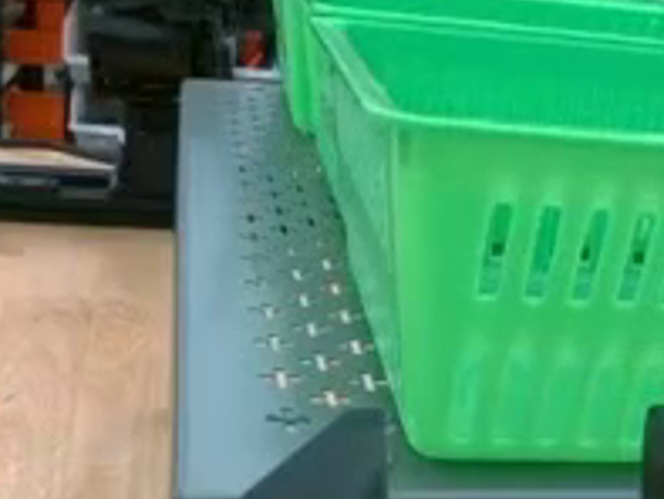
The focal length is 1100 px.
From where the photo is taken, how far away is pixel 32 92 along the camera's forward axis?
2804mm

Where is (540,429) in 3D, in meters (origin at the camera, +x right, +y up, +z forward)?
(0.037, -0.032, 0.189)

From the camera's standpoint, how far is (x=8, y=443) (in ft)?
1.538

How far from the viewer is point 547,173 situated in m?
0.171

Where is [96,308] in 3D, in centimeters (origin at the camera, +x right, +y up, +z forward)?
(-12.9, -3.3, 61.3)

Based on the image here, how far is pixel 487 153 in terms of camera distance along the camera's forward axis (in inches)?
6.67

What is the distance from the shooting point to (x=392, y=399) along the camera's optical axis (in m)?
0.204

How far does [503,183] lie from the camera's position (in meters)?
0.171

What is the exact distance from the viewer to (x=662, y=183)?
172mm

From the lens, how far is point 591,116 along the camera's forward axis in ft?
1.072

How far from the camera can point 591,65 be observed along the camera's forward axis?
32.5cm

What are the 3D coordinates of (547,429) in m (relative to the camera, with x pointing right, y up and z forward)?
(0.038, -0.032, 0.190)
